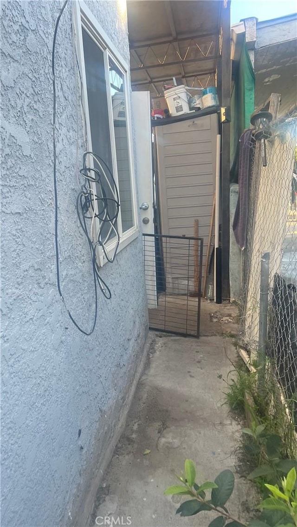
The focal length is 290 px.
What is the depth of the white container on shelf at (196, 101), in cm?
422.7
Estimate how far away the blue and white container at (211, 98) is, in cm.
408.2
